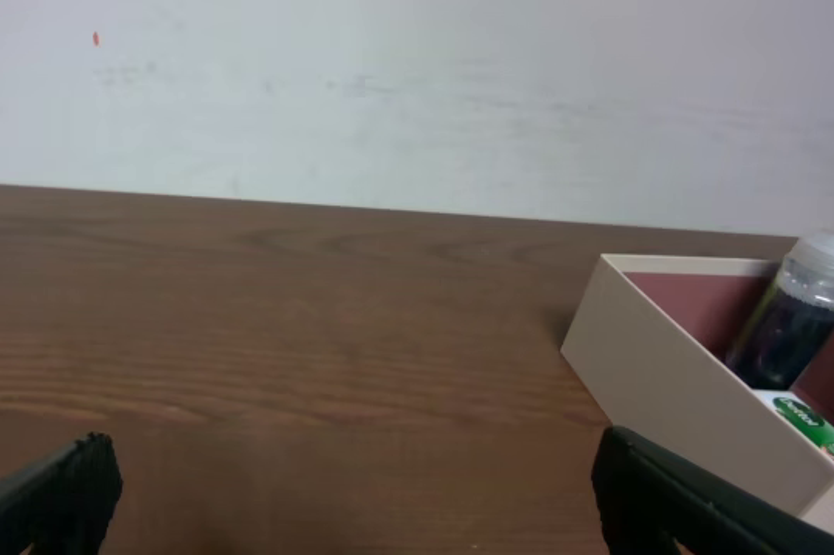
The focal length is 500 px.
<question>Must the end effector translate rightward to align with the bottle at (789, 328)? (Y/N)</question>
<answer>Y</answer>
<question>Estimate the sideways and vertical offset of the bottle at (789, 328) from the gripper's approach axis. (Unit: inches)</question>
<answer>You'd move 12.3 inches right and 4.5 inches down.</answer>
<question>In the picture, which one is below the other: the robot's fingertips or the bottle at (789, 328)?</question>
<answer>The robot's fingertips appear below the bottle at (789, 328) in the picture.</answer>
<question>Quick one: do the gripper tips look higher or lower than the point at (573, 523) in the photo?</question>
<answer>The gripper tips are higher in the photo.</answer>
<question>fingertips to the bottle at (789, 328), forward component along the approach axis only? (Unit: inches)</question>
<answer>It's 9.0 inches.</answer>
